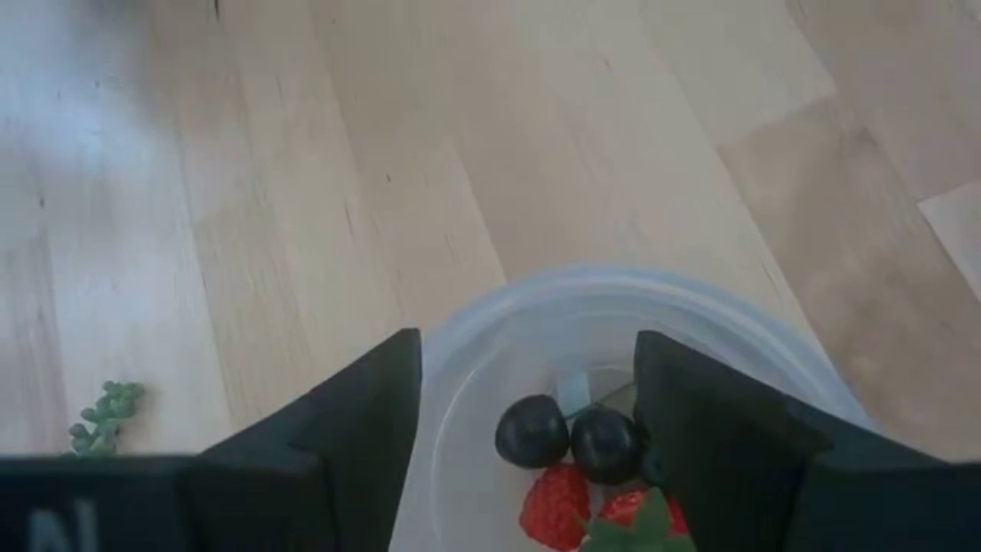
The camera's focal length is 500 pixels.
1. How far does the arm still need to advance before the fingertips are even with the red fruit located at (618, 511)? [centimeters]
2.1 cm
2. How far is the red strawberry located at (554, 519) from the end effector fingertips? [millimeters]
77 mm
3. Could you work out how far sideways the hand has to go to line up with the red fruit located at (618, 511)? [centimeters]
2.9 cm right
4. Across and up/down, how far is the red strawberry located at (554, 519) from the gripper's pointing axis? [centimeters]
1.0 cm right / 7.3 cm down
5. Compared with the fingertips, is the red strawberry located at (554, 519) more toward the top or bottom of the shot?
bottom
